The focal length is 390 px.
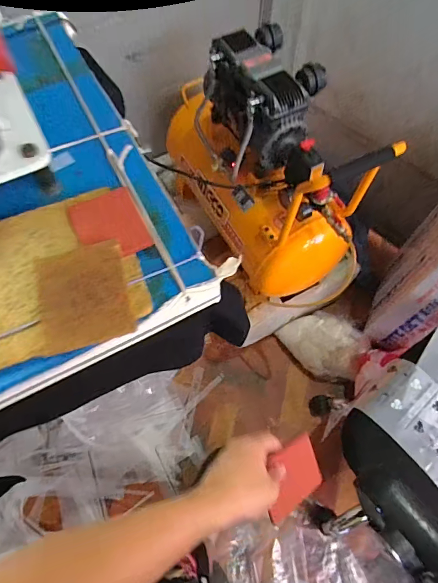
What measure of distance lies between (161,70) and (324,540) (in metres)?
1.634

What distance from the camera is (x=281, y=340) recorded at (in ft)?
4.728

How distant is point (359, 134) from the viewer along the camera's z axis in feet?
4.574

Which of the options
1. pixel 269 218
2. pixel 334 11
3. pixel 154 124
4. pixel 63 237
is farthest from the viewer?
pixel 154 124

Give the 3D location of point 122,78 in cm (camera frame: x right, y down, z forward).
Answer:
(-29.1, -64.2, 117.3)

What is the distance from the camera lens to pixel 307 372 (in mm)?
1389

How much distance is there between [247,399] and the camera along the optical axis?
1405 millimetres

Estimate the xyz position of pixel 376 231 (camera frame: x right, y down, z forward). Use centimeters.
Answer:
(66.5, -25.3, 164.5)

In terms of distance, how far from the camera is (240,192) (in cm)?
107.7

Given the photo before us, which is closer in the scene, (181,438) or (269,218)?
(269,218)

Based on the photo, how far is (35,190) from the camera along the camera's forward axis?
503mm

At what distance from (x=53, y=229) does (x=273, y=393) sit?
1103 millimetres

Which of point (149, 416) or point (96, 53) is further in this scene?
point (149, 416)

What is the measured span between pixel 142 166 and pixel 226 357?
1.015 metres

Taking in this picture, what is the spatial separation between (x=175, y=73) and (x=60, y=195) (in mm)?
1062

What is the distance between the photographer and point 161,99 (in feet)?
4.607

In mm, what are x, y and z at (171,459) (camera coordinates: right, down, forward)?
(-158, 561, 1302)

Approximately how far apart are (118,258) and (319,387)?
1.102 meters

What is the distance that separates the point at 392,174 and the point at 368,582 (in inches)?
53.91

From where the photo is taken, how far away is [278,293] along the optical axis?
122.5 centimetres

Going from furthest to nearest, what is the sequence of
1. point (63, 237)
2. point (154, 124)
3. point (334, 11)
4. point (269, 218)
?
point (154, 124) → point (334, 11) → point (269, 218) → point (63, 237)

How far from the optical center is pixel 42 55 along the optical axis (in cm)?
63.4
